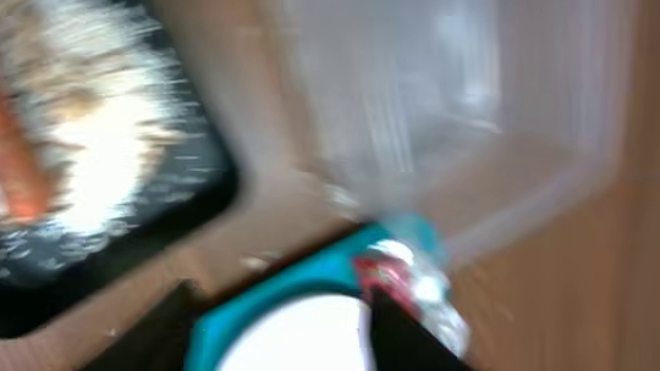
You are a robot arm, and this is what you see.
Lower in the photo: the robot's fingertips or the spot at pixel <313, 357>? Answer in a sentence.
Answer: The spot at pixel <313, 357> is lower in the photo.
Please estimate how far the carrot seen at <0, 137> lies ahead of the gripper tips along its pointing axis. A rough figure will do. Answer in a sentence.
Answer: The forward distance from the fingertips along the gripper's pointing direction to the carrot seen at <0, 137> is 5 inches.
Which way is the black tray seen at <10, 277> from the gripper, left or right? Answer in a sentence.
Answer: In the photo, the black tray seen at <10, 277> is found to the left of the gripper.
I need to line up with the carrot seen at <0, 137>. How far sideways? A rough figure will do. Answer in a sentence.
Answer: Taken left-right from the claw, the carrot seen at <0, 137> is located 6 inches left.
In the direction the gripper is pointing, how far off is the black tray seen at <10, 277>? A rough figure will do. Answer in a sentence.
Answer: Moving straight along its axis, the tool tip reaches the level of the black tray seen at <10, 277> after 5 inches.
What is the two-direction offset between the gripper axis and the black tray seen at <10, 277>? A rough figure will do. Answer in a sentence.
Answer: The in-plane displacement from the gripper axis to the black tray seen at <10, 277> amounts to 7 inches left and 5 inches down.
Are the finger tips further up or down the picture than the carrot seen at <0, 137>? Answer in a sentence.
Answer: In the picture, the finger tips appear further down.
